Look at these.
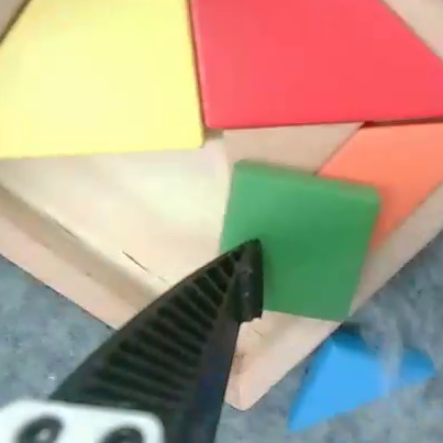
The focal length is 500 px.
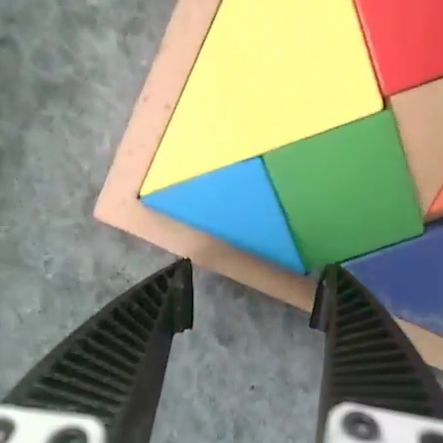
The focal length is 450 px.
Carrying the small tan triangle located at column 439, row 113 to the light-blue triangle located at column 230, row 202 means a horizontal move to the left in the frame.
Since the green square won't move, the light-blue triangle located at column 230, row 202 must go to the right in the image to meet it.
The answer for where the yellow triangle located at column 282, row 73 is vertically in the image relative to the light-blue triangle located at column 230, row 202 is up.
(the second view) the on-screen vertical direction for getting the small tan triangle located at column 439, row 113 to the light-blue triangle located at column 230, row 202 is down
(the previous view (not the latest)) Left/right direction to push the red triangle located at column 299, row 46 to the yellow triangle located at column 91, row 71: left.
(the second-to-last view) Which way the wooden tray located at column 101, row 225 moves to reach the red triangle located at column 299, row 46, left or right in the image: right.
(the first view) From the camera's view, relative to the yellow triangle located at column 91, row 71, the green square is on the right.
